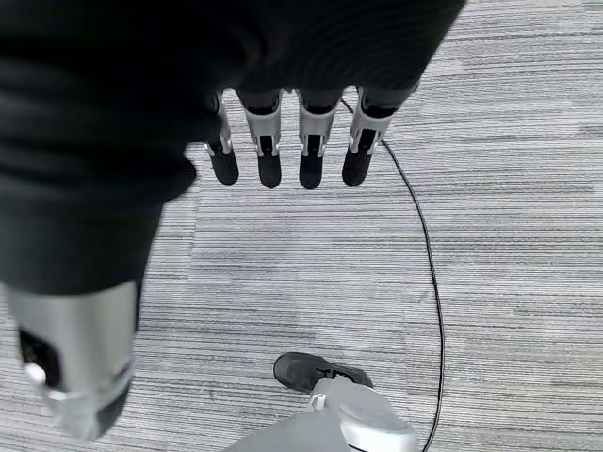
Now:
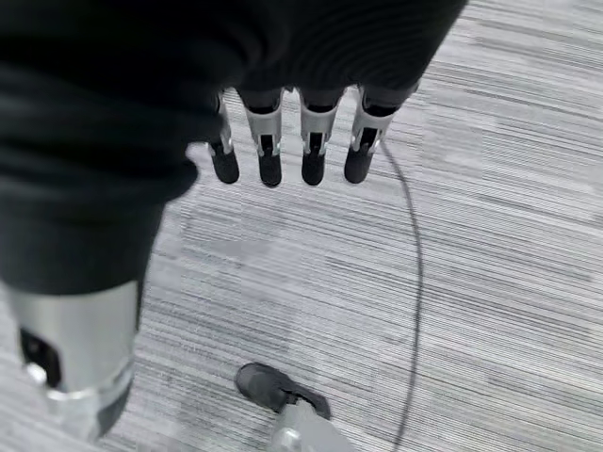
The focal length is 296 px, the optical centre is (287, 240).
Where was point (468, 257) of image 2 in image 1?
[466, 200]
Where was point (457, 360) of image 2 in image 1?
[481, 301]
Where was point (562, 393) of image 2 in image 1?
[593, 306]
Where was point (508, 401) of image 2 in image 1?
[541, 328]
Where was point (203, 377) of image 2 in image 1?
[242, 382]
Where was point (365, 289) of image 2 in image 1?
[374, 258]
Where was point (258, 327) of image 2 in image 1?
[282, 320]
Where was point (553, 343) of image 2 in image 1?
[571, 260]
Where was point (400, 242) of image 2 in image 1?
[397, 204]
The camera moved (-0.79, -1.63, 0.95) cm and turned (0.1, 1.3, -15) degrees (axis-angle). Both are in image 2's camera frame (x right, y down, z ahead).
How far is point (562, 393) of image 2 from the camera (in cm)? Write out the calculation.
Match in image 1: (593, 306)
Lens distortion: small
Corrected for the turn = (593, 306) rotated by (-0.1, -1.3, 15) degrees = (553, 380)
Disparity in y = 380 - 393 = -13 px
Pixels from centre = 380 - 240 = 140 px
Depth = (focal length × move down - pixels from centre × move ahead) / disparity = (296 × (-1.63) - 140 × 0.95) / (-13) = (-482.48 - 133) / (-13) = -615.48 / (-13) = 47.3 cm
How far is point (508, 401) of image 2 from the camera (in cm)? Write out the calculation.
Match in image 1: (541, 328)
Lens distortion: small
Corrected for the turn = (541, 328) rotated by (-0.1, -1.3, 15) degrees = (499, 388)
Disparity in y = 388 - 401 = -13 px
Pixels from centre = 388 - 240 = 148 px
Depth = (focal length × move down - pixels from centre × move ahead) / disparity = (296 × (-1.63) - 148 × 0.95) / (-13) = (-482.48 - 140.6) / (-13) = -623.08 / (-13) = 47.9 cm
